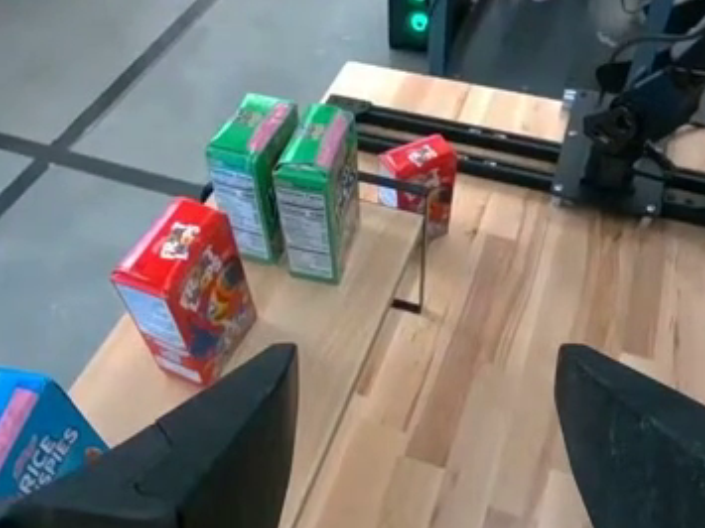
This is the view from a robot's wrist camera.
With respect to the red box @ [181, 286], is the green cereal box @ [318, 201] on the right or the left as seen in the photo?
right

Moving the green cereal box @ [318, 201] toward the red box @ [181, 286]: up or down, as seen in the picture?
down

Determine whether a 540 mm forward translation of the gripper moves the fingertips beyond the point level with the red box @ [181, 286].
yes

